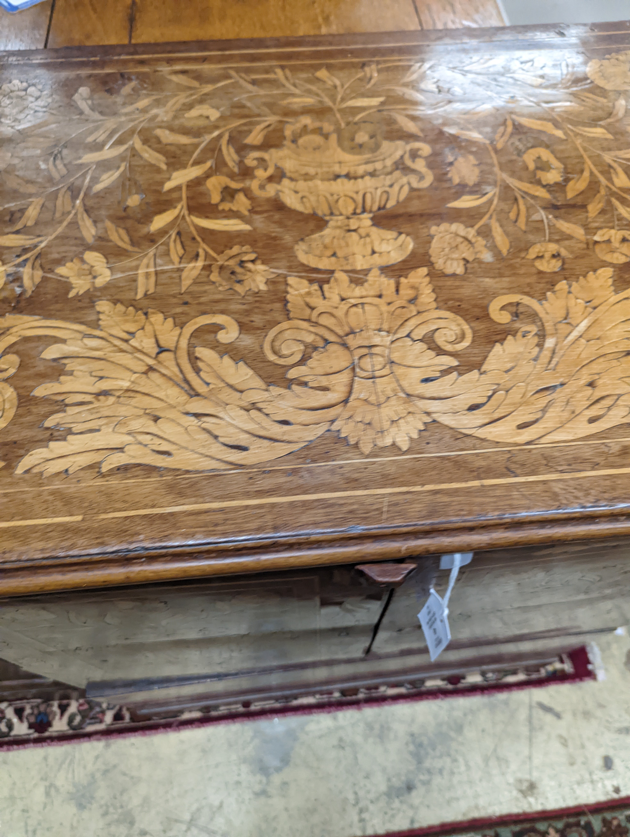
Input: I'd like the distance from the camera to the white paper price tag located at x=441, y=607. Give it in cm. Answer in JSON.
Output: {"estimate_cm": 54.8}
